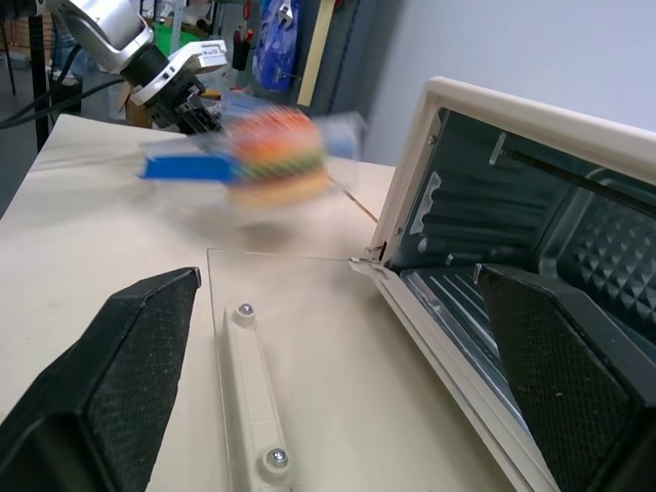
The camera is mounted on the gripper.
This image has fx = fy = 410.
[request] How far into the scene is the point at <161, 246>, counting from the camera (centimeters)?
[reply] About 35.9 centimeters
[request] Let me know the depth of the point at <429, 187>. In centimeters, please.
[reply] About 32.8 centimeters
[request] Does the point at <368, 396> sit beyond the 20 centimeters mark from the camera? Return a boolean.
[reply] True
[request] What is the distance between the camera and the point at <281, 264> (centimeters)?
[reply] About 37.9 centimeters
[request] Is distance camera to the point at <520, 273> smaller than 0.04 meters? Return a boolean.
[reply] False
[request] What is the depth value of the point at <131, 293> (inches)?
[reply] About 3.0 inches
